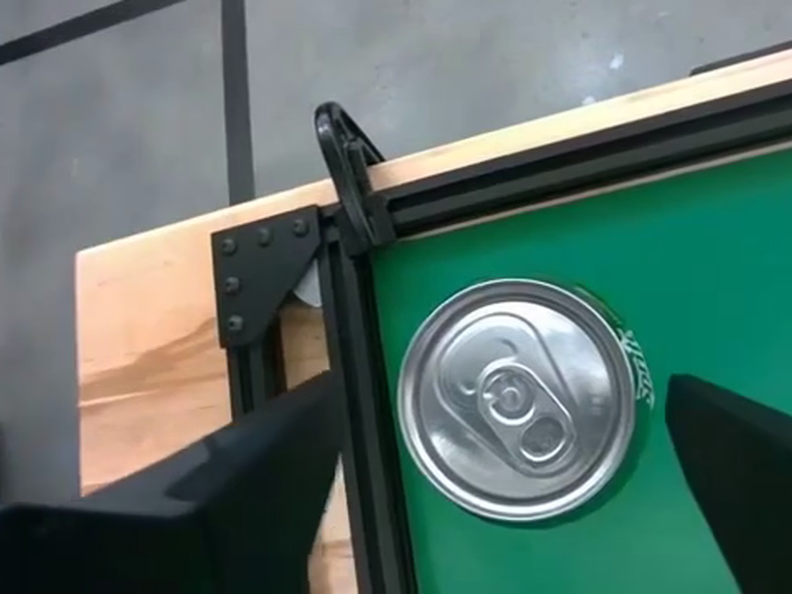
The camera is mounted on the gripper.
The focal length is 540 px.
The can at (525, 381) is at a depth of 11.7 cm.
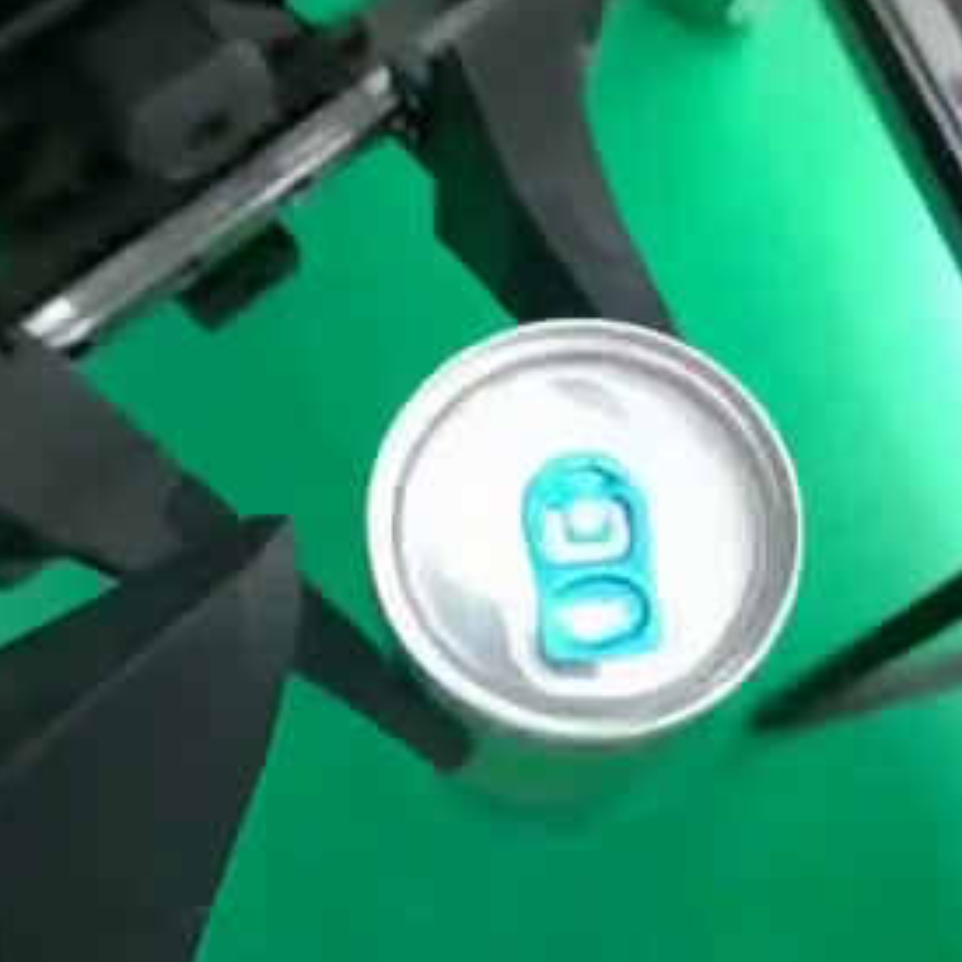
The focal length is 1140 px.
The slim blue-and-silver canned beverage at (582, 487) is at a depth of 13.7 cm.
